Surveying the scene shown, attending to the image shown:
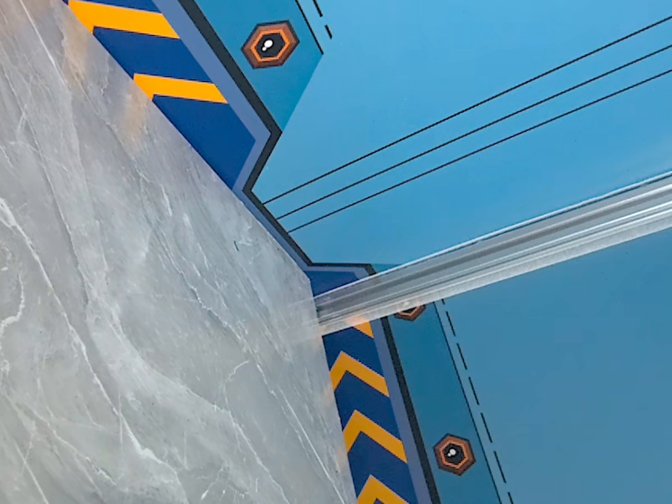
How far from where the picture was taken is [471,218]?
0.799m

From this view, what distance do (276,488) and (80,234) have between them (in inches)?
10.56

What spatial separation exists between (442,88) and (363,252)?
26.9 cm

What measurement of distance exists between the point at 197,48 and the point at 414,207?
365mm

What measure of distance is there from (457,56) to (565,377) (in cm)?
40.6

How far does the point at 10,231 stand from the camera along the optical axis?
249mm

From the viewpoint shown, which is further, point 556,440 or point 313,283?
point 313,283

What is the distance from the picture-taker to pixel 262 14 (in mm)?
456

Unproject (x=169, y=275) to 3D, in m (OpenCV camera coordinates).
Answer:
(-0.123, 0.016, 0.402)

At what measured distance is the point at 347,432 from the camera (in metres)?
0.820

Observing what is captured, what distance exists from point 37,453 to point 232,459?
202mm

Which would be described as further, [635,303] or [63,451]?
[635,303]

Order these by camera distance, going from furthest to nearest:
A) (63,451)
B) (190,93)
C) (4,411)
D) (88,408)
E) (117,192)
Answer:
(190,93) → (117,192) → (88,408) → (63,451) → (4,411)

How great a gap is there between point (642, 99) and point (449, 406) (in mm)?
379

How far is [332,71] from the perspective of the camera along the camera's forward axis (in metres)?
0.528

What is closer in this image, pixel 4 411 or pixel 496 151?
pixel 4 411

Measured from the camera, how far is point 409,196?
28.47 inches

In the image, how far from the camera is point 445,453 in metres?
0.778

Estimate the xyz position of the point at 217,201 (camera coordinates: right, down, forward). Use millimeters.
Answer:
(-120, -48, 560)

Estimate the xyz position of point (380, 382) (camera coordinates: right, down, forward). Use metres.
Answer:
(0.053, 0.172, 0.837)

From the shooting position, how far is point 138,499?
0.284 meters

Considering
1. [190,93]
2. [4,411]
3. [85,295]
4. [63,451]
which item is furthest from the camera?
[190,93]

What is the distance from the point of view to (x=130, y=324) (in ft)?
1.083
